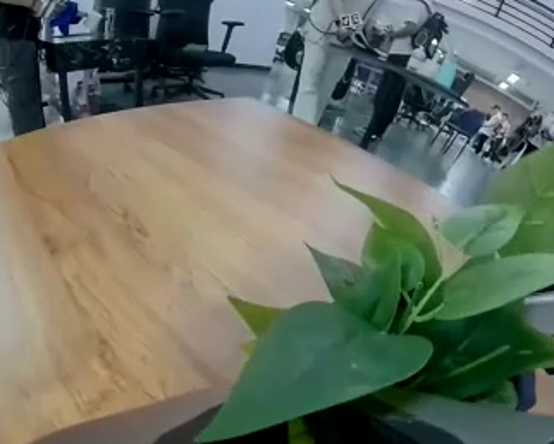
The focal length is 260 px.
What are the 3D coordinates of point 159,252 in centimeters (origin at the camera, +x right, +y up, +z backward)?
(-13.0, -3.1, -27.4)

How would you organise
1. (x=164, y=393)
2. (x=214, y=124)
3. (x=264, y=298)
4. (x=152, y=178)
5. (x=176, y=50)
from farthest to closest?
(x=176, y=50), (x=214, y=124), (x=152, y=178), (x=264, y=298), (x=164, y=393)

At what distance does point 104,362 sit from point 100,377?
13 millimetres

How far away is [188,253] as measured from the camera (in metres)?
0.282

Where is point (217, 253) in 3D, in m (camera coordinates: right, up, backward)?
(-0.068, -0.036, -0.292)

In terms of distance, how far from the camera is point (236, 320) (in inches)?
9.07

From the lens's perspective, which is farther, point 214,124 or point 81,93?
point 81,93

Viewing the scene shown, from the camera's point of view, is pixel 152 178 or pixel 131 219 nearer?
pixel 131 219

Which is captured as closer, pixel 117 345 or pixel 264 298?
pixel 117 345

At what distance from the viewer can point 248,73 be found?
14.454 ft

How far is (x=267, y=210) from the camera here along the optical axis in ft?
1.244

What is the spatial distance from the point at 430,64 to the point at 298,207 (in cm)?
118.9

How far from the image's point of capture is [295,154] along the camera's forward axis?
57.3 cm

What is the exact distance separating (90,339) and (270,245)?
21.8cm

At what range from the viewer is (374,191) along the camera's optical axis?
1.695ft

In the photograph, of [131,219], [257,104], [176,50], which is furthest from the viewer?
[176,50]

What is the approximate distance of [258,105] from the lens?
83.5cm

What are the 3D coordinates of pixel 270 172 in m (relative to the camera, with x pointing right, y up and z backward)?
(-0.011, 0.090, -0.475)

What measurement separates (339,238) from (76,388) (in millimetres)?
345

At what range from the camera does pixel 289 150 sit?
0.580 metres

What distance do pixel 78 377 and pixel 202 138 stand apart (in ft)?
1.562

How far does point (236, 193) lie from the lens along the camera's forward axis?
39.7 cm
